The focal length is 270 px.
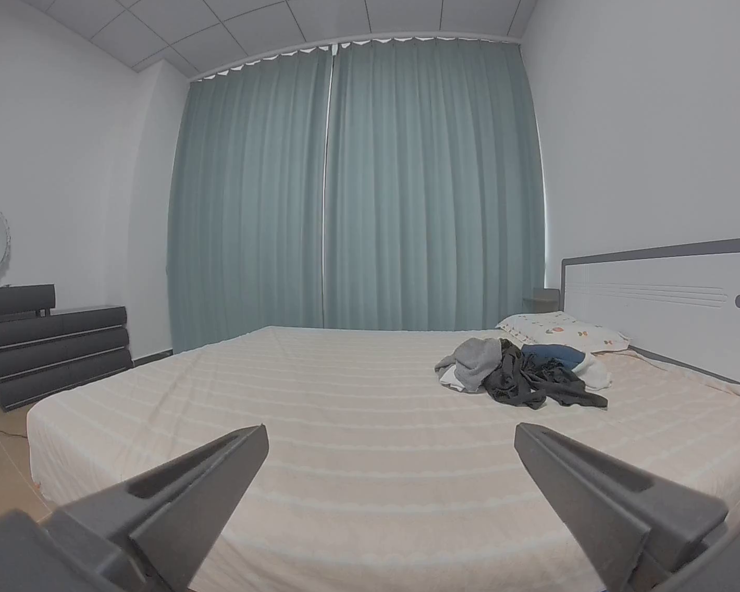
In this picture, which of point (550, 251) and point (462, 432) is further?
point (550, 251)

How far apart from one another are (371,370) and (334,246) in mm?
1295

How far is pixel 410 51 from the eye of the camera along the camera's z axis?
182.7 cm

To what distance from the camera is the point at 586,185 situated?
121.1 cm

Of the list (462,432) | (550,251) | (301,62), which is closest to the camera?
(462,432)

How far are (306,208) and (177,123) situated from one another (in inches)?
72.89

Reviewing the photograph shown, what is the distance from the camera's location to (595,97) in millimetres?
956

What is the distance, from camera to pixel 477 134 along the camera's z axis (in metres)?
1.804

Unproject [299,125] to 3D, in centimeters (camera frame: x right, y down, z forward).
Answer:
(-60.4, -141.9, 200.3)

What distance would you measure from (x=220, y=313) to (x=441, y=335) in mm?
1864

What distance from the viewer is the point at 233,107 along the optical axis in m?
2.096

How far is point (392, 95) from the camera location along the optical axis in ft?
6.161

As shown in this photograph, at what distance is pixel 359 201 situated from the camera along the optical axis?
77.28 inches

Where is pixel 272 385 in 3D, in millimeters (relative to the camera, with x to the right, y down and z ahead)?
(-294, 265, 763)

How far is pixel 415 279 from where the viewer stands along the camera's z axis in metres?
1.937

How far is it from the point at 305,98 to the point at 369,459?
8.469ft

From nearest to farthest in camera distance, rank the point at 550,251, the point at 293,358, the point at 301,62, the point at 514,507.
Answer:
the point at 514,507 → the point at 293,358 → the point at 550,251 → the point at 301,62

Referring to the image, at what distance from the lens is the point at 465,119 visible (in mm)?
1807

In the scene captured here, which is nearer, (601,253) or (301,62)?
(601,253)

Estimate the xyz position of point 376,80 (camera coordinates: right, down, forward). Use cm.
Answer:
(2.9, -179.6, 188.7)

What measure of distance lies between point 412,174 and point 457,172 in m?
0.337

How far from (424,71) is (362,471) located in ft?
8.634

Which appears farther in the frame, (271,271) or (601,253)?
(271,271)
